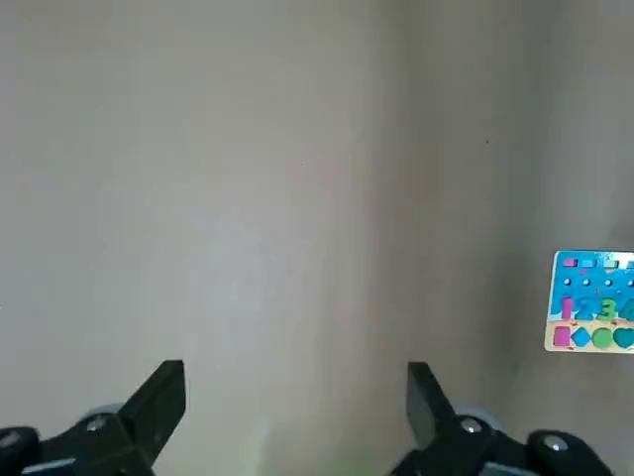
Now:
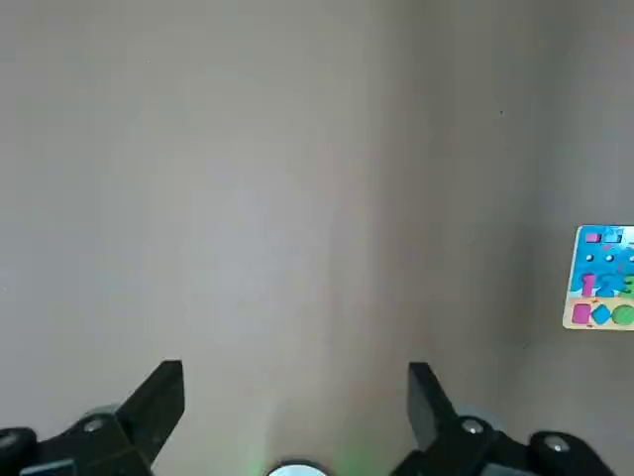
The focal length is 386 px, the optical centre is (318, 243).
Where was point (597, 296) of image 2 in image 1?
[576, 319]
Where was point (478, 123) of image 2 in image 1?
[462, 153]
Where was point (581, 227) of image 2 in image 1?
[558, 252]
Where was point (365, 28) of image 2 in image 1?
[355, 64]
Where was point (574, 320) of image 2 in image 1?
[555, 343]
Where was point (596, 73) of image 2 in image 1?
[568, 111]
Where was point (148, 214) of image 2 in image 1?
[145, 235]
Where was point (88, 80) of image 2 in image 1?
[93, 107]
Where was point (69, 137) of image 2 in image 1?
[72, 159]
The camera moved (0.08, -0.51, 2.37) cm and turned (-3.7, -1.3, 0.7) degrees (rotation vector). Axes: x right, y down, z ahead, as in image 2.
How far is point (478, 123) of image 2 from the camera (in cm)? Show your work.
Same point in image 1: (462, 153)
Lens distortion: small
Without the rotation = (462, 153) rotated by (3.7, 1.3, -0.7) degrees = (473, 123)
Shift in x = 473 - 478 = -5 px, too small to triangulate
Depth ≈ 58.2 cm
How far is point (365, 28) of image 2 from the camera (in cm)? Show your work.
Same point in image 1: (355, 64)
Lens distortion: small
Without the rotation = (355, 64) rotated by (3.7, 1.3, -0.7) degrees = (363, 32)
Shift in y = 32 - 28 = 4 px, too small to triangulate
Depth ≈ 55.8 cm
